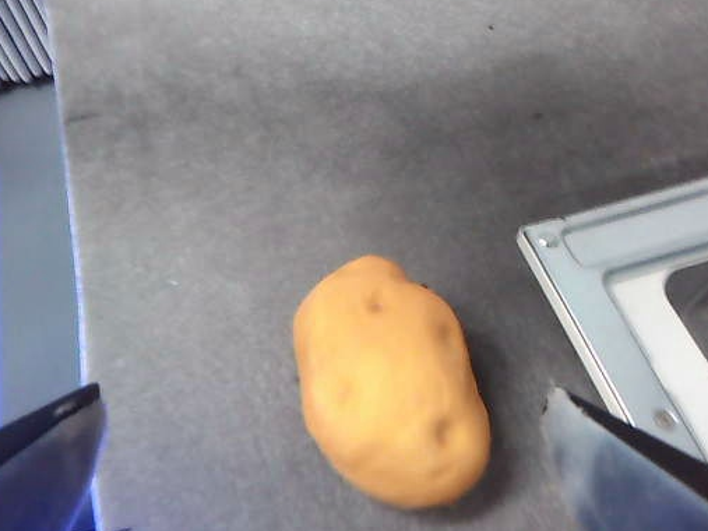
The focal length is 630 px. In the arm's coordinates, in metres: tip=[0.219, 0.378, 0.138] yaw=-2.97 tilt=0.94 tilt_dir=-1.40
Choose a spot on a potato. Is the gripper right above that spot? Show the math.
Potato: at (394, 412)
Where the gripper would land: (322, 522)
Error right in the image ~ 0.022 m
Error up in the image ~ 0.023 m
Image right, in the arm's axes = (cos(yaw), sin(yaw)) = (cos(-2.97), sin(-2.97)) = (-0.985, -0.171)
Image up, in the arm's axes = (-sin(yaw), cos(yaw)) = (0.171, -0.985)
Move = error right * image right + error up * image up = 0.022 * (-0.985, -0.171) + 0.023 * (0.171, -0.985) = (-0.018, -0.026) m
Goal = tip + move = (0.219, 0.378) + (-0.018, -0.026) = (0.201, 0.352) m
Distance to move = sqrt((-0.018)**2 + (-0.026)**2) = 0.032 m
Lined up (within 0.02 m)? 0.032 >= 0.02, so no
